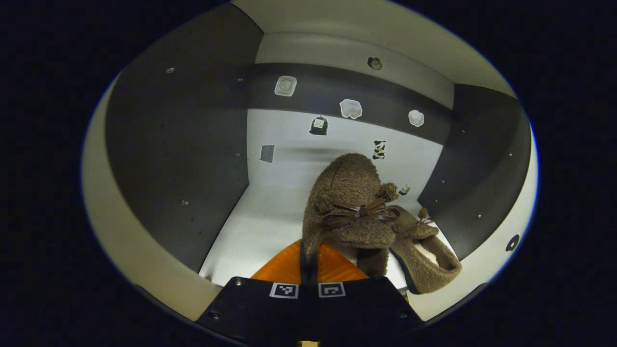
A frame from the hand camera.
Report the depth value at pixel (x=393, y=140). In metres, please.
about 0.306 m
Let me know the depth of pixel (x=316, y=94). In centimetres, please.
about 26.2 cm
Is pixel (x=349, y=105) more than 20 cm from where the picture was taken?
yes
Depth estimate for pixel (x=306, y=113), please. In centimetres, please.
about 28.4 cm
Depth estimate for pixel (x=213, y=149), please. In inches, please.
about 7.2 in
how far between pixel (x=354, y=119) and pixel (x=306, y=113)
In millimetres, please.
about 100 mm
